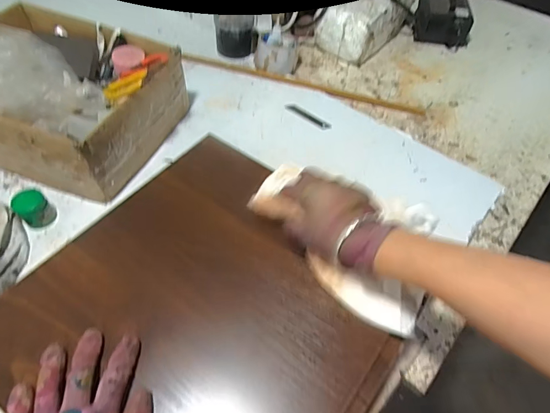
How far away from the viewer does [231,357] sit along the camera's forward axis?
36.5 cm

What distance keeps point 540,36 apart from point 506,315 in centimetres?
95.2

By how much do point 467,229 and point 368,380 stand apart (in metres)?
0.312

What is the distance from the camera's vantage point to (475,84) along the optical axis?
80.5 centimetres

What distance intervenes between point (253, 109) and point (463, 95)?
43.9 cm

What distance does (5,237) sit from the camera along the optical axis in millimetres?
492

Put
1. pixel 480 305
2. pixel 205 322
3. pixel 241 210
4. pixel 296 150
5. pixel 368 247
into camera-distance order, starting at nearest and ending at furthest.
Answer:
1. pixel 480 305
2. pixel 368 247
3. pixel 205 322
4. pixel 241 210
5. pixel 296 150

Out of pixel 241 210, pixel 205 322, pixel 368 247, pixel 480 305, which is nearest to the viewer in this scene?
pixel 480 305

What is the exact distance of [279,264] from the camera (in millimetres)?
424

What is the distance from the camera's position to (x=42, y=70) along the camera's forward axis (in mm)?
553

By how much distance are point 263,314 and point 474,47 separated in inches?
34.18

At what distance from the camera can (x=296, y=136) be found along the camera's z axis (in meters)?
0.670

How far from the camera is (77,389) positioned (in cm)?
32.1

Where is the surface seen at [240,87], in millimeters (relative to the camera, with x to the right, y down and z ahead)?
(-69, -237, 751)

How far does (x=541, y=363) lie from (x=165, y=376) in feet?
0.986

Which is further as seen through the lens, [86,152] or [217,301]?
[86,152]

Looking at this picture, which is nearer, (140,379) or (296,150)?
(140,379)

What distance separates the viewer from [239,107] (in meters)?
0.717

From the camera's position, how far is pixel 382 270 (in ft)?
1.083

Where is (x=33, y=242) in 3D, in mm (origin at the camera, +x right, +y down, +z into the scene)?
(-332, 50, 517)

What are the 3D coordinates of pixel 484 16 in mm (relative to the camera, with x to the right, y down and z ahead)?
(544, -493, 979)

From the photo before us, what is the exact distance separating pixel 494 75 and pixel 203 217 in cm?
74.6

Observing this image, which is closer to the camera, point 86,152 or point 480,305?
point 480,305
